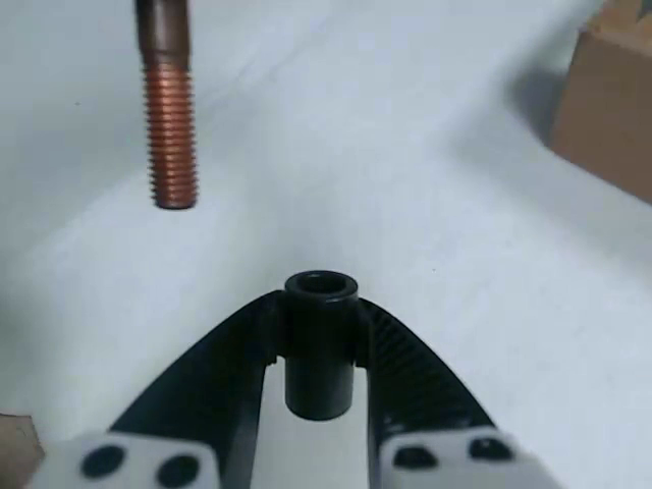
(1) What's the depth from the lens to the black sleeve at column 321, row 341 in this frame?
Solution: Approximately 122 mm.
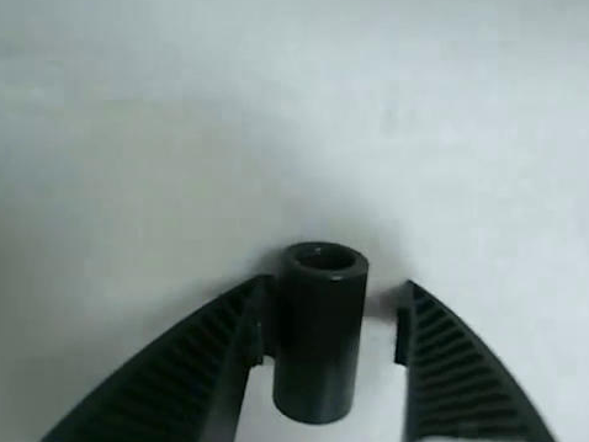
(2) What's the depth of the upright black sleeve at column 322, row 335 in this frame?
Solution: Approximately 121 mm.
